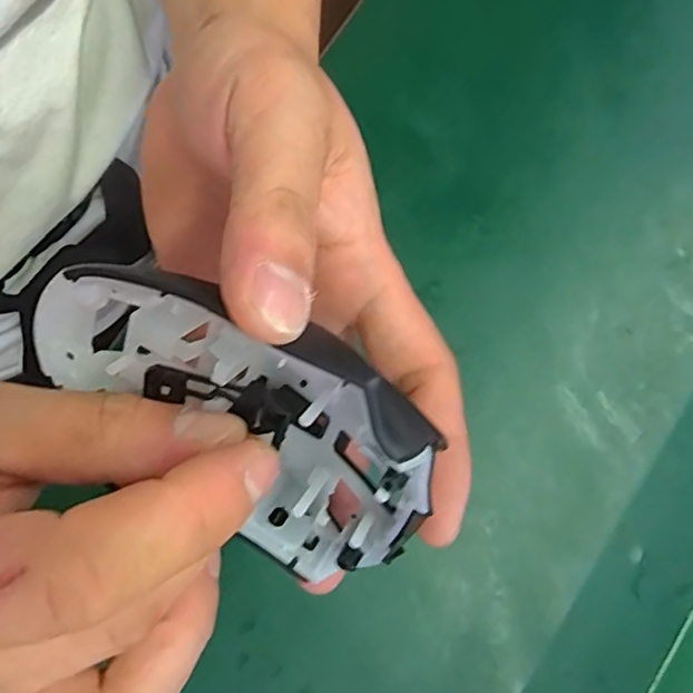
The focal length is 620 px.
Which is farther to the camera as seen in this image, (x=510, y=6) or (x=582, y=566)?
(x=510, y=6)

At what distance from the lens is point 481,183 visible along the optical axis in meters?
0.321

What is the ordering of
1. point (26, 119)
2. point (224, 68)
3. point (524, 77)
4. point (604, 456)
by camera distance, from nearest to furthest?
1. point (224, 68)
2. point (26, 119)
3. point (604, 456)
4. point (524, 77)

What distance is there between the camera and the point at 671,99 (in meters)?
0.329

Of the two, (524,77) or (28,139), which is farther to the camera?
(524,77)

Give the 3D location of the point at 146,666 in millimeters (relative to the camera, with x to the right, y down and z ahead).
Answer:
(-48, 76, 149)

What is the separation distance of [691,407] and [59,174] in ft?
1.051

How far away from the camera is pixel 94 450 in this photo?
0.156 metres

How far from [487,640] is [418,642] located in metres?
0.032

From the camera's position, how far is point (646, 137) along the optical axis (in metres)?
0.325

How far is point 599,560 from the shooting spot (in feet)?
0.948

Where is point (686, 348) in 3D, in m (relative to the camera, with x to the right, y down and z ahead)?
(0.167, 0.001, 0.307)

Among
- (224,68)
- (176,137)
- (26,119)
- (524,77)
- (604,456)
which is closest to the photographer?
(224,68)

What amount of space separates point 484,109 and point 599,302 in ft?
0.385

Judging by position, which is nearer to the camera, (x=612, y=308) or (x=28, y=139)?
(x=28, y=139)

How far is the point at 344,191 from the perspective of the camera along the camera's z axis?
180 mm

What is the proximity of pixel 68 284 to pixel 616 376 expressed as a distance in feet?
0.823

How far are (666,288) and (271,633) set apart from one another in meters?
0.254

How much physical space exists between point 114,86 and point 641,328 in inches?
11.37

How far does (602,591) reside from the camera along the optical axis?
0.287 meters

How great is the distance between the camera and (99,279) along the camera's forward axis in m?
0.160

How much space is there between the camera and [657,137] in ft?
1.064

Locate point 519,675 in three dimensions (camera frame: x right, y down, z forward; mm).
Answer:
(79, 149, 283)
